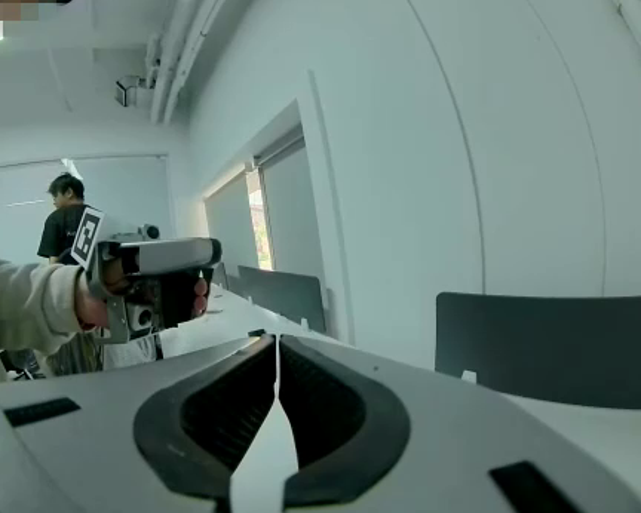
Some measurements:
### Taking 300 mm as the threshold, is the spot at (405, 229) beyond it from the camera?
Yes.

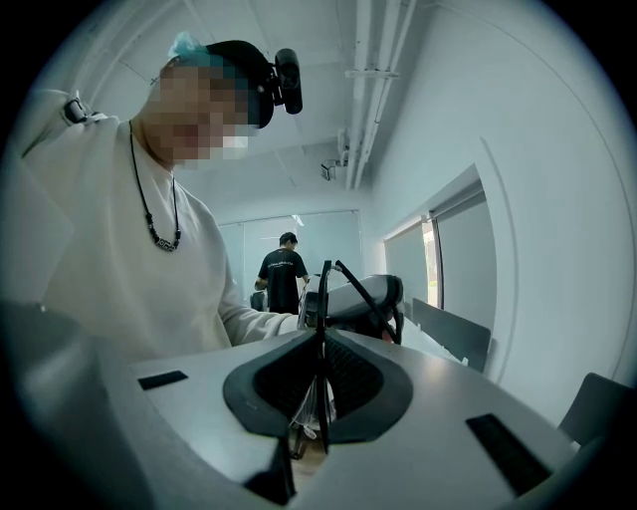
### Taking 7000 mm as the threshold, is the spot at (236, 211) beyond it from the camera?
No.

